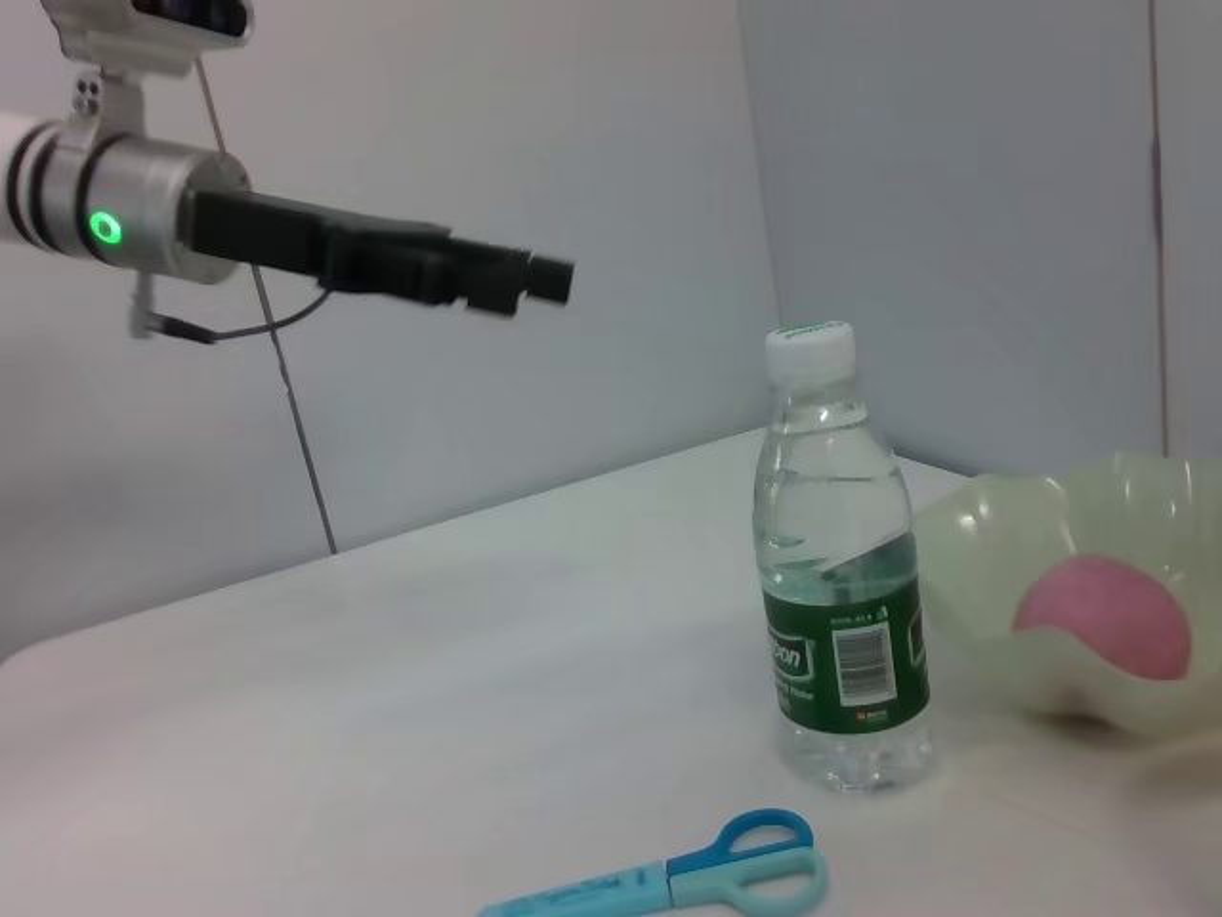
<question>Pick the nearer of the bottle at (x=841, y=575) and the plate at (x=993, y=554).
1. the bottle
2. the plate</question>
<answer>1</answer>
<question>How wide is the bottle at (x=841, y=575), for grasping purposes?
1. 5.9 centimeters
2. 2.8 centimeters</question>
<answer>1</answer>
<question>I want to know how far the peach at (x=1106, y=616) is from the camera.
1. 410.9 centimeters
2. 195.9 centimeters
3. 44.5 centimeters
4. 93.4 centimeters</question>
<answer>3</answer>
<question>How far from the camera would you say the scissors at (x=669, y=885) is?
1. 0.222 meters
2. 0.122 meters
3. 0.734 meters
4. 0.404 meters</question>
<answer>4</answer>
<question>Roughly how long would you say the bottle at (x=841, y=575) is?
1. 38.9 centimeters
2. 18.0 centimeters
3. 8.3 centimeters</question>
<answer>2</answer>
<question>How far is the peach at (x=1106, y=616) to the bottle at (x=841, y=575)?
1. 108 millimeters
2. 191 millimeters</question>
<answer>1</answer>
